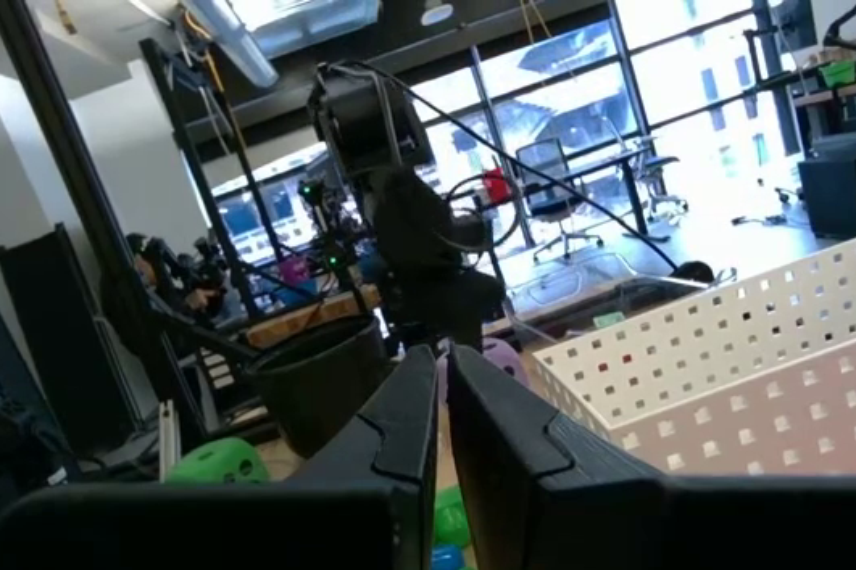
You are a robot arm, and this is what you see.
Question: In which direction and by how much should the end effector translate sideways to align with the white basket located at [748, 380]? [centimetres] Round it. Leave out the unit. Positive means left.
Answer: -17

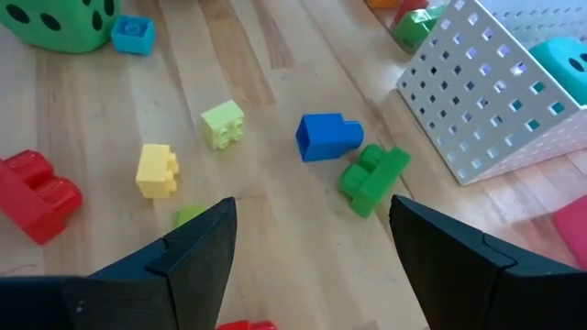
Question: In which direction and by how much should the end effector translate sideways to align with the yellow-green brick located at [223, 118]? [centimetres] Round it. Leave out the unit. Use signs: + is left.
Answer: +7

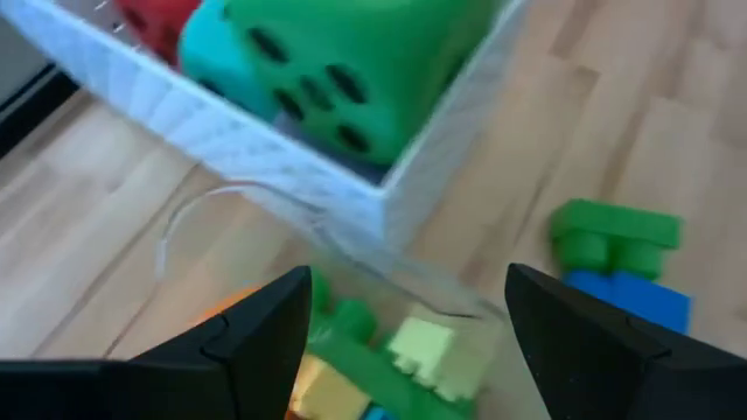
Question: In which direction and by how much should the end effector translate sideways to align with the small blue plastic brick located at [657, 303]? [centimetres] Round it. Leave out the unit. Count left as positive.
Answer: -14

